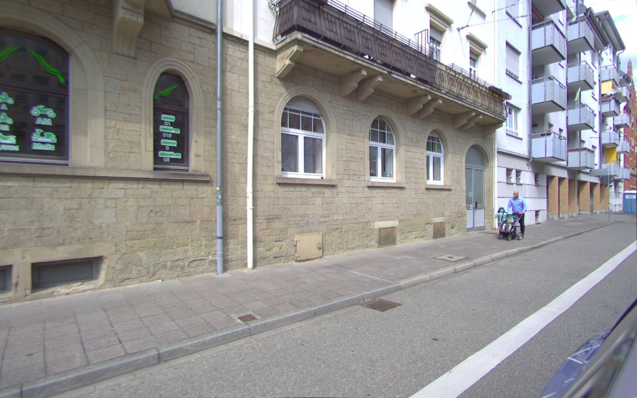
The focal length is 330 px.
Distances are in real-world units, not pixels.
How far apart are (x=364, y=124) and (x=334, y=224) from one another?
2.83 m

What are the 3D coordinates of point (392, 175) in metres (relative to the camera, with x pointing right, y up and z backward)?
(2.48, 0.61, -10.49)

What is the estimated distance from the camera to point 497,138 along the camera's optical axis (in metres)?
14.7

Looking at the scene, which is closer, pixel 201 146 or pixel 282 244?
pixel 201 146

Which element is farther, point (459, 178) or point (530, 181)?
point (530, 181)

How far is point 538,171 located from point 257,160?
59.1ft

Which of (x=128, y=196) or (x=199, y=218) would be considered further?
(x=199, y=218)

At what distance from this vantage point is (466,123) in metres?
12.6

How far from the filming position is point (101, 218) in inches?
201

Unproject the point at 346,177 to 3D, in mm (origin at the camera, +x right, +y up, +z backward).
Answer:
(837, 438, -8576)

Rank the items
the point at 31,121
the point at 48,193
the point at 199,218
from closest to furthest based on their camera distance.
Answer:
the point at 48,193 → the point at 199,218 → the point at 31,121

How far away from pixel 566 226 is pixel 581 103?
45.1ft

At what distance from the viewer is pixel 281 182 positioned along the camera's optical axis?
23.7ft

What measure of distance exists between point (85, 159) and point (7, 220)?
1236mm

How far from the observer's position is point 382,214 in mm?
9485

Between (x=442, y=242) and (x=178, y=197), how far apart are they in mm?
8176

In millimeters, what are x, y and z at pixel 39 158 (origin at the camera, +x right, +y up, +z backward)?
(-4064, 531, -4877)

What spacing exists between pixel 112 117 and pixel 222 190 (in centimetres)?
211

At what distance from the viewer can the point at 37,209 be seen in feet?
15.1

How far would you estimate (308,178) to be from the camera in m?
7.70

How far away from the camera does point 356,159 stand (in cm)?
883

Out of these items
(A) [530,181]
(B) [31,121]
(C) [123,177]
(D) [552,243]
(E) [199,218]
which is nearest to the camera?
(C) [123,177]

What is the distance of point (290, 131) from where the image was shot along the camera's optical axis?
7765 mm
